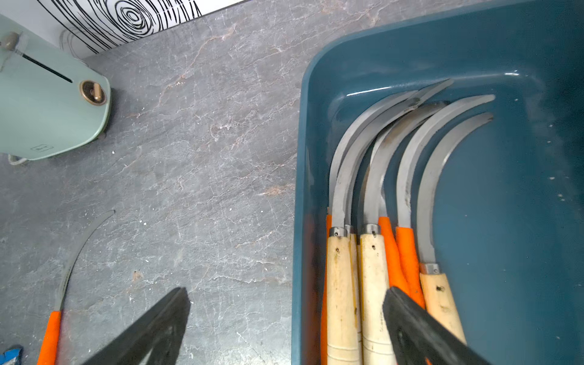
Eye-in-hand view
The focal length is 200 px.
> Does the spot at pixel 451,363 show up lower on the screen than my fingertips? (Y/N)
Y
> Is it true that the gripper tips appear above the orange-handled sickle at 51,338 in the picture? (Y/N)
Y
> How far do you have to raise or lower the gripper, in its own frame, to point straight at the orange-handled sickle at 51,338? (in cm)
24.7 cm down
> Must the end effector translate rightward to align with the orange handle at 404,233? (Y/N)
Y
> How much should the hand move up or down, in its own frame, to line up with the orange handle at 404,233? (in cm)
4.2 cm down
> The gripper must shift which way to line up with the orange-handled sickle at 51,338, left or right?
Left
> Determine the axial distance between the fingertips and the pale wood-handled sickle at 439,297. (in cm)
5.3 cm
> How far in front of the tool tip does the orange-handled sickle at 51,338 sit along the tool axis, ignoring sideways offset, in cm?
11.1 cm
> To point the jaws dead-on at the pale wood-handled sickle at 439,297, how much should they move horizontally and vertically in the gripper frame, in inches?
5.0 in to the right, 2.8 in down
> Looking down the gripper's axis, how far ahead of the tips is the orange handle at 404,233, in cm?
9.4 cm
